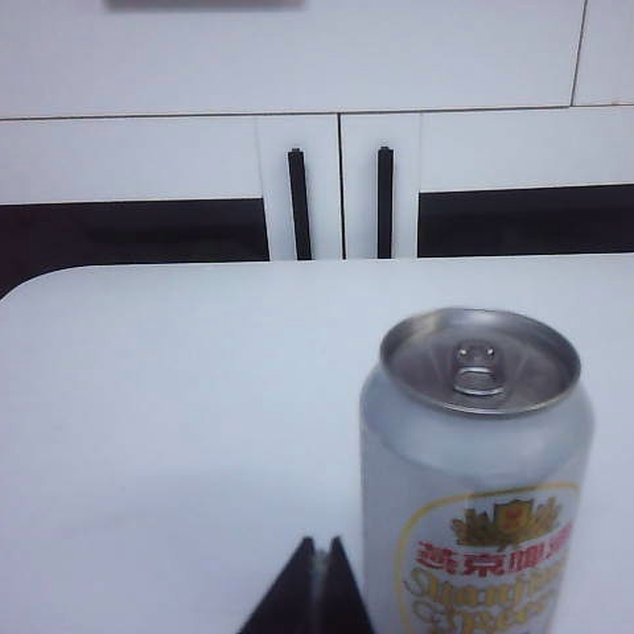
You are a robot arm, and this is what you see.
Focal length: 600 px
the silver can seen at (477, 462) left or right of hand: right
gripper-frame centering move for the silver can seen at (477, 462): right by 0.034 metres; down by 0.028 metres
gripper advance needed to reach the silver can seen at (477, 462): 0.052 metres
